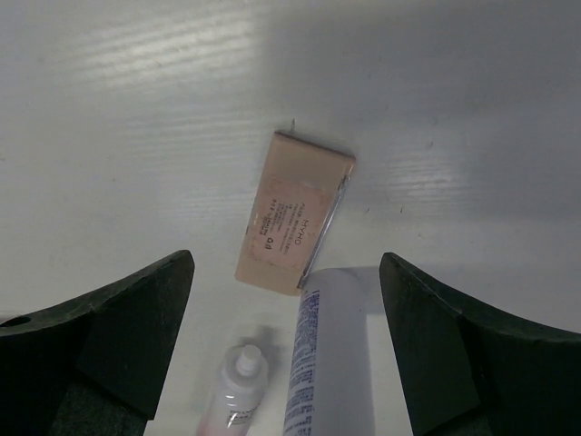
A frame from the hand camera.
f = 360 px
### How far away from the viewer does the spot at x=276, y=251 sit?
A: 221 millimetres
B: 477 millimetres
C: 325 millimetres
A

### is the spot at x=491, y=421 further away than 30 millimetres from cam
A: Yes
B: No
A

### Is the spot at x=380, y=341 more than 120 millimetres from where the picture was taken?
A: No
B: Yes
B

